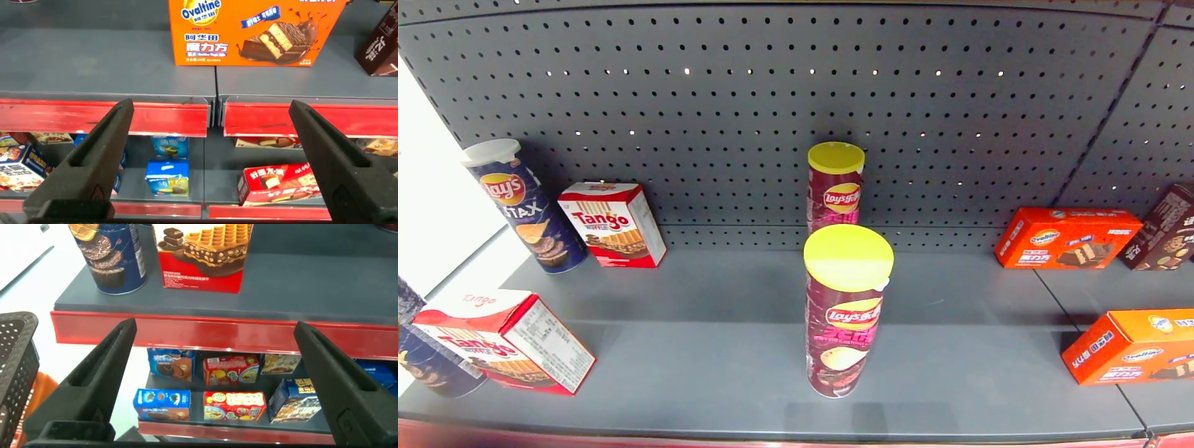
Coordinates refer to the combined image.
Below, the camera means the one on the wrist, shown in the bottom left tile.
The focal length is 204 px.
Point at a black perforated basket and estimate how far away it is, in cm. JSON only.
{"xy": [14, 367], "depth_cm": 24.2}
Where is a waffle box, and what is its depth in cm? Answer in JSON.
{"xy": [201, 255], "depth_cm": 21.2}
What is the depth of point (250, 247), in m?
0.32
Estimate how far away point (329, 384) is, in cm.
9.2
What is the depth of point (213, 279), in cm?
23.2
